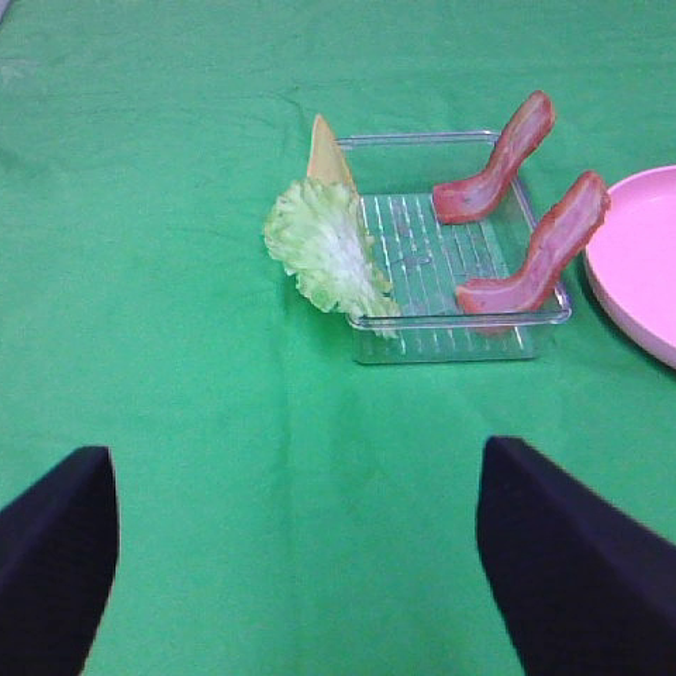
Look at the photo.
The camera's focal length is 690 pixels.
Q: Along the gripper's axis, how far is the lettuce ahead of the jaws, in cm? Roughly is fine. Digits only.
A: 33
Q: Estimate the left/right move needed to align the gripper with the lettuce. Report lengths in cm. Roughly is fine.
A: right: 2
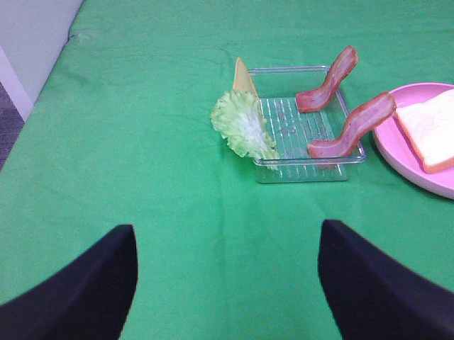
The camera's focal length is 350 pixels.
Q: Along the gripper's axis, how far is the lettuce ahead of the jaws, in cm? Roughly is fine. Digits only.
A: 33
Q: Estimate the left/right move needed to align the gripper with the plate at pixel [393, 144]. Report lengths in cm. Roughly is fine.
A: right: 24
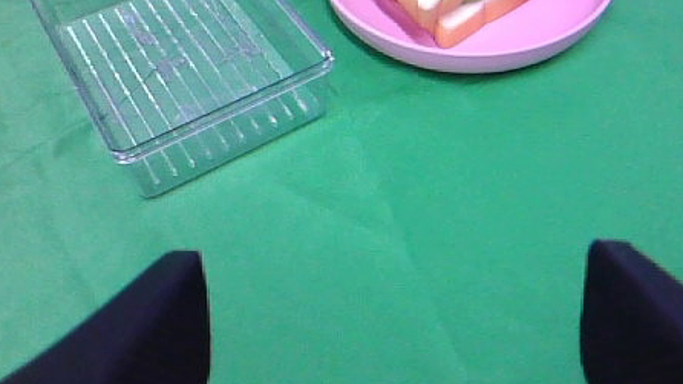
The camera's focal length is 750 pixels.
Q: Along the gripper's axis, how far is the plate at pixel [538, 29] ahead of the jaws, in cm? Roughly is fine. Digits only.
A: 40
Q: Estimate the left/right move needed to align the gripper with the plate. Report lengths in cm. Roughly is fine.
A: right: 11
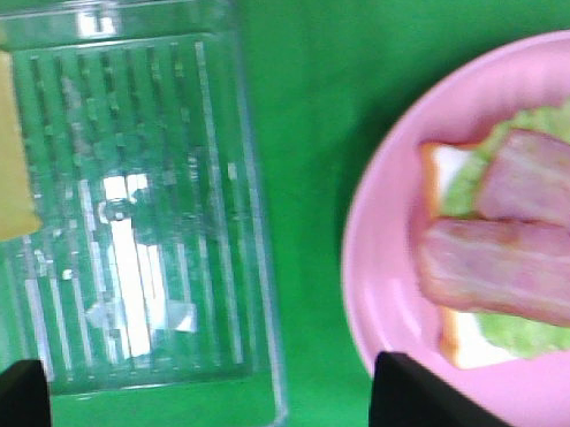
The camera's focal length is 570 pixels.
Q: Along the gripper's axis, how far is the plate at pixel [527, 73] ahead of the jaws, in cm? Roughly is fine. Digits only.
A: 17
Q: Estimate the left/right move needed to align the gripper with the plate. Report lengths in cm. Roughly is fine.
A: right: 15
